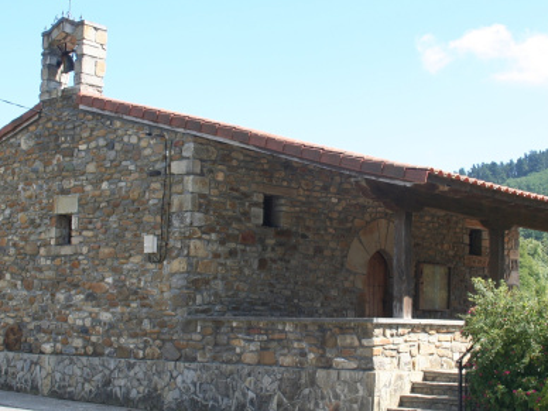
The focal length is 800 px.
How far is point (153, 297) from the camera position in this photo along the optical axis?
10863 millimetres

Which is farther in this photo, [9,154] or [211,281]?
[9,154]

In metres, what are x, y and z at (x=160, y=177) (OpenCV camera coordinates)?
(-1.55, -0.39, 11.06)

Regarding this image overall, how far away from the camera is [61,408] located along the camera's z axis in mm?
10622

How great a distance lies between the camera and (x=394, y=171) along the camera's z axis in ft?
27.8

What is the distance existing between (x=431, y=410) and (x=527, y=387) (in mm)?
1349

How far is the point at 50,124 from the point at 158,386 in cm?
489

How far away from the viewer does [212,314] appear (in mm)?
10630

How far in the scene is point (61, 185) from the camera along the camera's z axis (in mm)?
12674

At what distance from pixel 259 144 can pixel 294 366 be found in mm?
2669

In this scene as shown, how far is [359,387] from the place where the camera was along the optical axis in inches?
334

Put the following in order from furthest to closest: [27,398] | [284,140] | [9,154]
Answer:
[9,154], [27,398], [284,140]

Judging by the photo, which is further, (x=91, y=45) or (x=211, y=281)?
(x=91, y=45)

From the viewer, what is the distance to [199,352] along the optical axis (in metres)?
10.2

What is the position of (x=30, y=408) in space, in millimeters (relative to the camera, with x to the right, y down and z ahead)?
(-3142, 2628, 10485)

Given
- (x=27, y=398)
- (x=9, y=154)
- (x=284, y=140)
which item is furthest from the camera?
(x=9, y=154)

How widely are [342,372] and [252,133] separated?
3.07 meters

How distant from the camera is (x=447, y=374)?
8706 mm

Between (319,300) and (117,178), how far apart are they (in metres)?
3.45

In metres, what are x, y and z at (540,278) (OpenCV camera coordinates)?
(2.81, 0.78, 8.32)

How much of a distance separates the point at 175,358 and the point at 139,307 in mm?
997

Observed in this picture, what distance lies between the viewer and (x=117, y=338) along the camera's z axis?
37.2 feet
